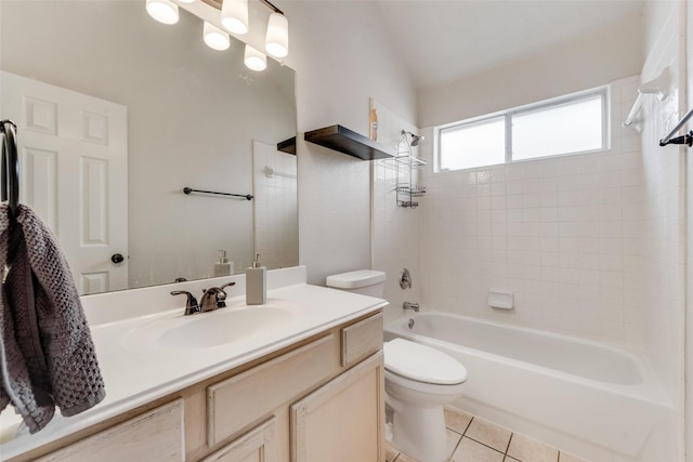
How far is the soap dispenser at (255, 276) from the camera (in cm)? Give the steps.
Edge pixels: (256, 253), (256, 305)
Actual span ≈ 20.4 cm
Span in pixels = 305 - 253 = 52 px
Focal length ≈ 280 px
Distance = focal length · actual span / span in pixels = 280 · 20.4 / 52 = 109.8 cm
